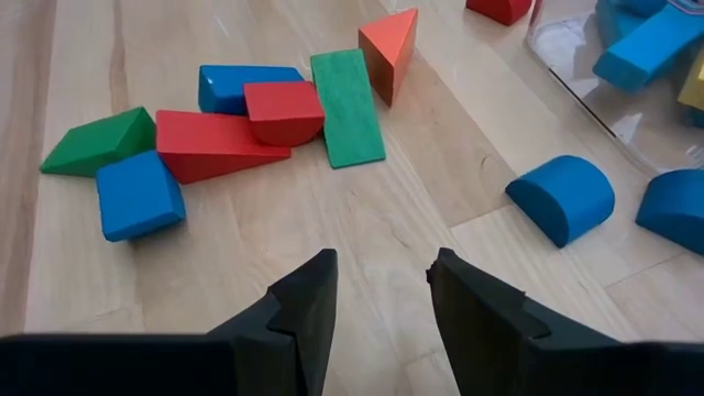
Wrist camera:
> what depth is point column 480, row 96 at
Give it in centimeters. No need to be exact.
roughly 22 centimeters
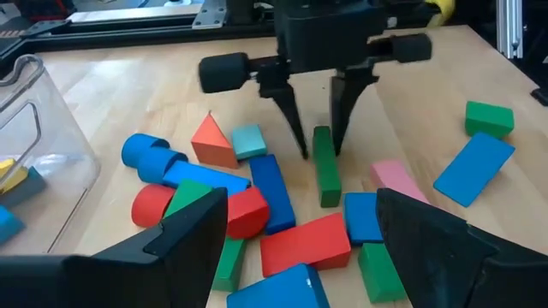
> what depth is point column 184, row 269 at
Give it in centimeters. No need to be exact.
roughly 7 centimeters
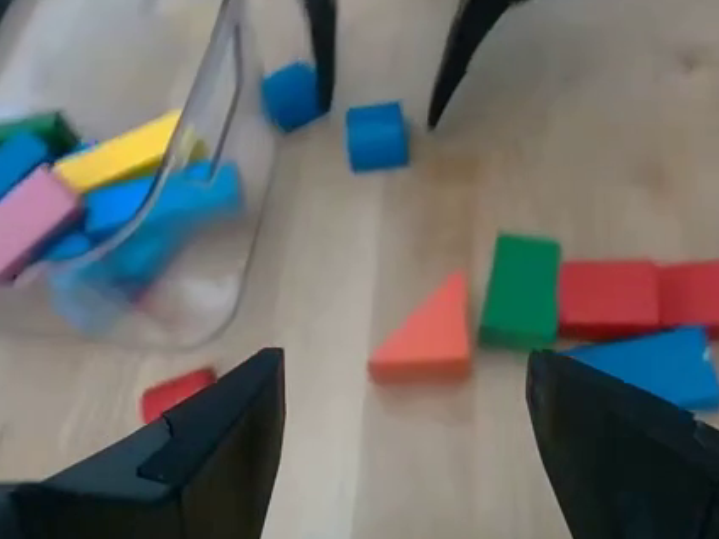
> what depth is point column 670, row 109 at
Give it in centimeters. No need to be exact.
roughly 29 centimeters
